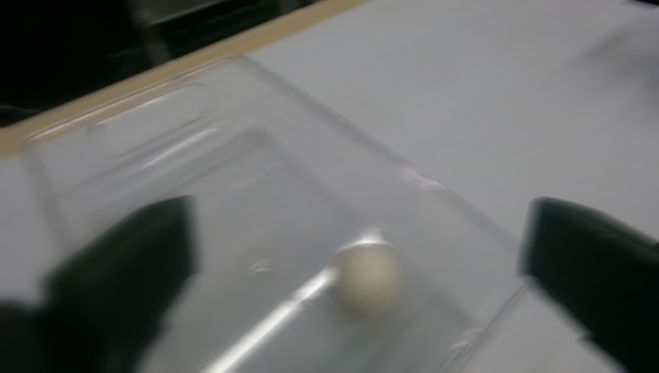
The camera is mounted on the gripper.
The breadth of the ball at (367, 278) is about 4.3 cm.
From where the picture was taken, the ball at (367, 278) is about 19.3 cm away.
